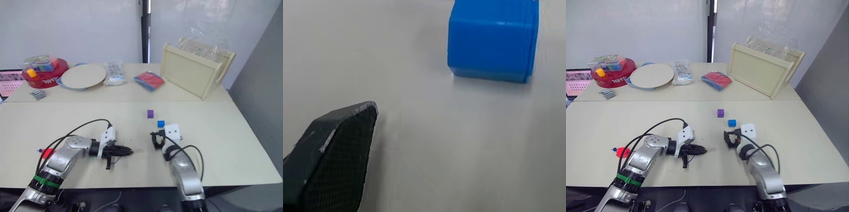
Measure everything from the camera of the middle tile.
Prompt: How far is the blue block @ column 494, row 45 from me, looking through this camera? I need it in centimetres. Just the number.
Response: 10.2

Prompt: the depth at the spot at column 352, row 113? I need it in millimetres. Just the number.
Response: 84

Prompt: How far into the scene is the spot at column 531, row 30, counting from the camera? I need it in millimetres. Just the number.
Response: 96

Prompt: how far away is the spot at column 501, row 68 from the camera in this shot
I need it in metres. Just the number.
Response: 0.106

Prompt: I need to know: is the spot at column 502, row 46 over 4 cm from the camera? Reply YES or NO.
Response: YES

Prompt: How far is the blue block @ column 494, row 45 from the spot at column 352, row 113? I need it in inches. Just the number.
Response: 2.0

